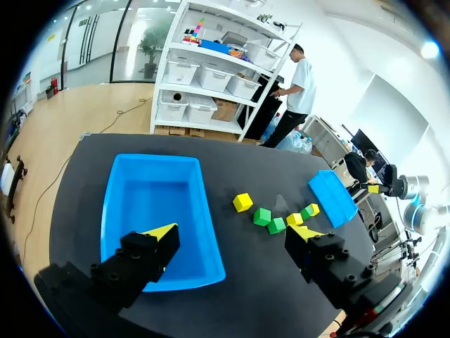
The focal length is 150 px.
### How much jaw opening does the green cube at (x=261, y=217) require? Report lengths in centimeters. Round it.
~4 cm.

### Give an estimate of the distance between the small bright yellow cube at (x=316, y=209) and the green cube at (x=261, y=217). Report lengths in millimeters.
~228 mm.

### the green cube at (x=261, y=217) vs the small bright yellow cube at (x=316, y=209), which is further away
The small bright yellow cube.

